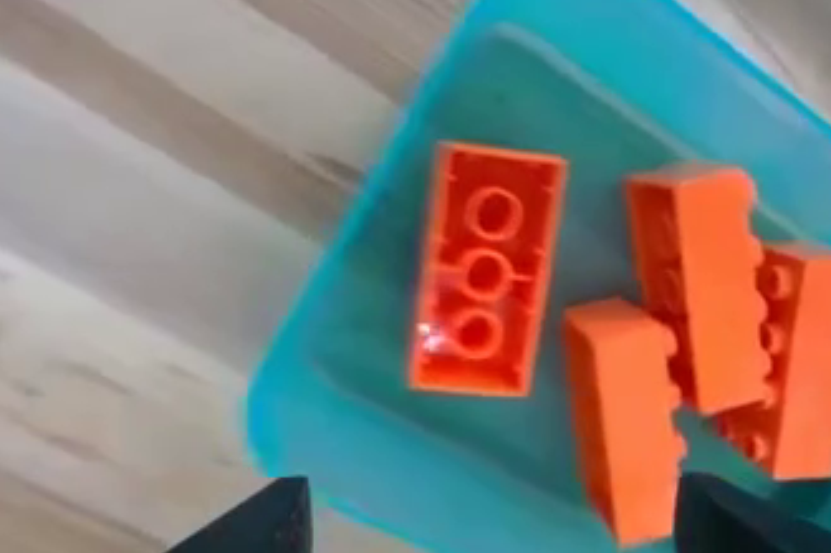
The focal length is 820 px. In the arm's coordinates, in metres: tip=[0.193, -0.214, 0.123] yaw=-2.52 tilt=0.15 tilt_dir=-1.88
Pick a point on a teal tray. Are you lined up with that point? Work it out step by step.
Teal tray: pixel (362, 367)
Spot straight below the gripper: (414, 321)
Error right in the picture ≈ -0.013 m
Error up in the picture ≈ -0.019 m
Picture right, in the arm's axes = (cos(yaw), sin(yaw)) = (cos(-2.52), sin(-2.52)) = (-0.813, -0.582)
Picture up, in the arm's axes = (-sin(yaw), cos(yaw)) = (0.582, -0.813)
Move = error right × picture right + error up × picture up = -0.013 × (-0.813, -0.582) + (-0.019) × (0.582, -0.813) = (0.000, 0.023) m
New position = tip + move = (0.193, -0.214) + (0.000, 0.023) = (0.193, -0.191) m
Distance to move = √(0.000² + 0.023²) = 0.023 m
Lined up (within 0.02 m)? 0.023 ≥ 0.02, so no
